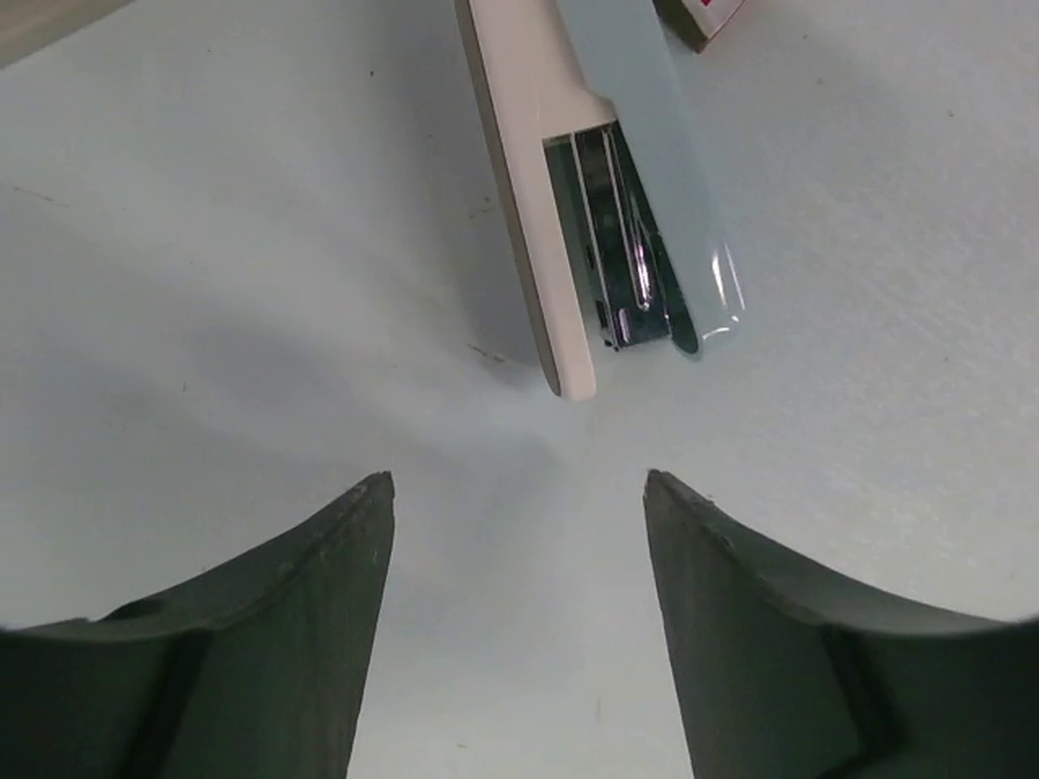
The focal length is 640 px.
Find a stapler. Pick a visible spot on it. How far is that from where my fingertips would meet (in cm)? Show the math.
Where the fingertips would meet: pixel (517, 470), depth ~ 14.9 cm
Stapler: pixel (586, 117), depth ~ 14.0 cm
Ahead = object depth - fingertip depth = 14.0 - 14.9 = -0.9 cm
Right of the fingertips ~ 1.6 cm
Down from the fingertips ~ -7.9 cm
Straight-line distance = sqrt(ahead**2 + right**2 + down**2) = sqrt((-0.9)**2 + 1.6**2 + (-7.9)**2) = 8.1 cm
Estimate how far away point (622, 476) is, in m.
0.19
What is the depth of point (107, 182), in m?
0.15
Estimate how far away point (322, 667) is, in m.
0.10
